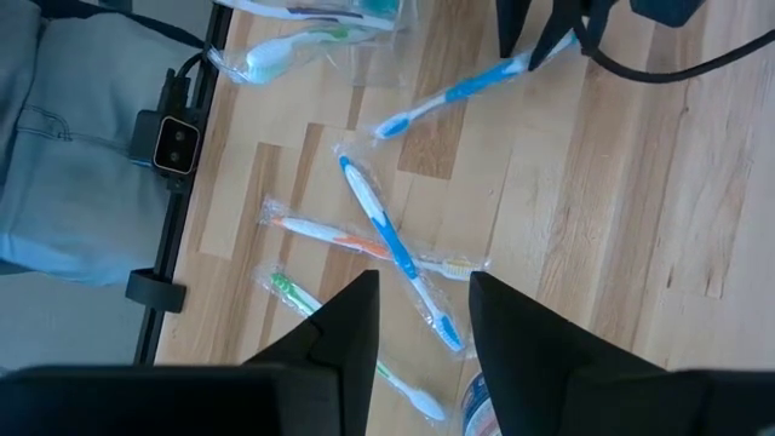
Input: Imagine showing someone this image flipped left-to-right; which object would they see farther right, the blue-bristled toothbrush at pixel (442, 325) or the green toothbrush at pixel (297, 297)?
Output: the green toothbrush
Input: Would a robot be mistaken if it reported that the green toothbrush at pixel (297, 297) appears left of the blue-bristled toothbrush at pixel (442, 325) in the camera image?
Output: no
